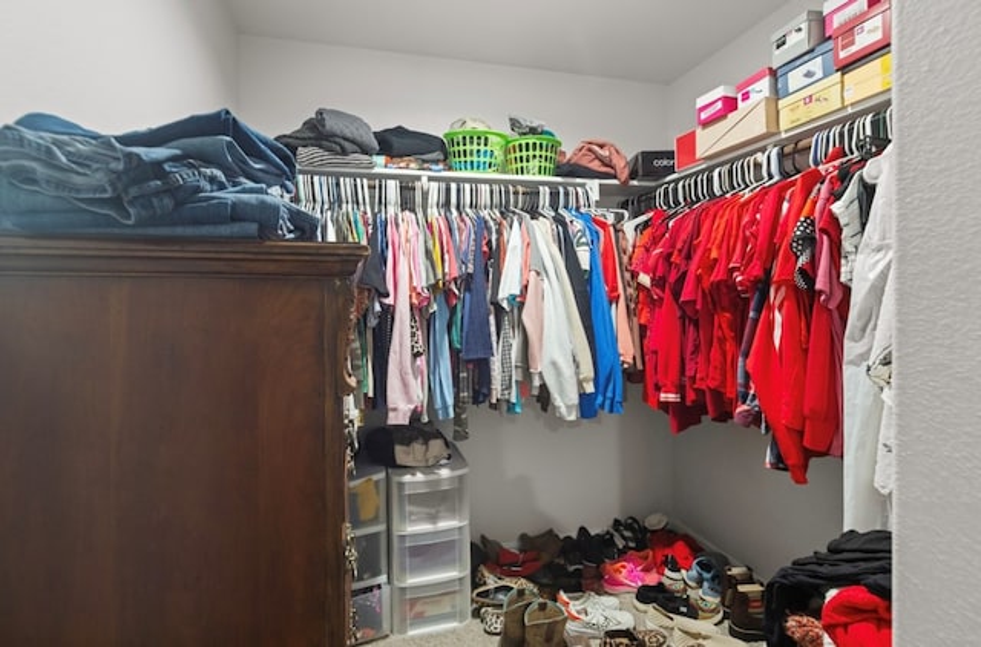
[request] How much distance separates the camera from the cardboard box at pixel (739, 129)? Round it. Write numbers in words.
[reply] One hundred ninety centimetres.
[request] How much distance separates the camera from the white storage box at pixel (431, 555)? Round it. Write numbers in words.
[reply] Two hundred seven centimetres.
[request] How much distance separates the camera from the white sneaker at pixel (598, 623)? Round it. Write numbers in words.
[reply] Two hundred two centimetres.
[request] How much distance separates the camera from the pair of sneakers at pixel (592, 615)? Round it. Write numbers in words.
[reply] Two hundred five centimetres.
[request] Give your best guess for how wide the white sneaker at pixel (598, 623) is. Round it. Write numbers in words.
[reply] Nine centimetres.
